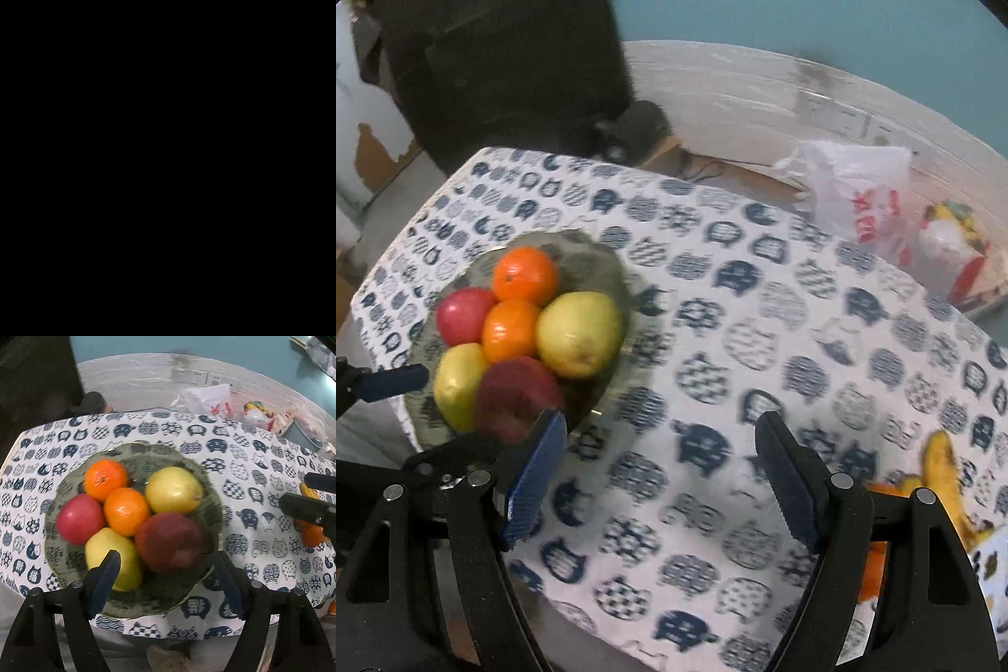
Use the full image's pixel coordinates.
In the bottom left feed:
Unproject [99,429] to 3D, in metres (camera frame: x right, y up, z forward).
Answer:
(-0.150, 0.168, 0.301)

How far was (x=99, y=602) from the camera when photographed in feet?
0.23

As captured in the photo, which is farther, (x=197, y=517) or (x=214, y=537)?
(x=197, y=517)

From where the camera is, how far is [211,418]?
304 mm

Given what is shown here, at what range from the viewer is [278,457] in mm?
300

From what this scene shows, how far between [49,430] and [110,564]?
42.0cm

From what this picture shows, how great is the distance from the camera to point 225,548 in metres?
0.20

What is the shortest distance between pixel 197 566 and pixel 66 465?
1.031 ft

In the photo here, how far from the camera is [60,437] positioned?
0.30m

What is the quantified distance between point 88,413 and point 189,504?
2.364 ft

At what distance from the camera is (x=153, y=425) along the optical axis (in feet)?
0.97

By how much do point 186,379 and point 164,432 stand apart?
0.58m

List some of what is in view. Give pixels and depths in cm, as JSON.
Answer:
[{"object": "green plate", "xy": [209, 514], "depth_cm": 19.3}]

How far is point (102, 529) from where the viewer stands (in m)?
0.17

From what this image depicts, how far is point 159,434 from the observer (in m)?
0.29

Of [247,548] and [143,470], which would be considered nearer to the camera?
[247,548]

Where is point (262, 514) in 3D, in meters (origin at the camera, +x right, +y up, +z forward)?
(0.162, -0.016, 0.237)

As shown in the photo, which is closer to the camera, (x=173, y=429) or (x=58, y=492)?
(x=58, y=492)
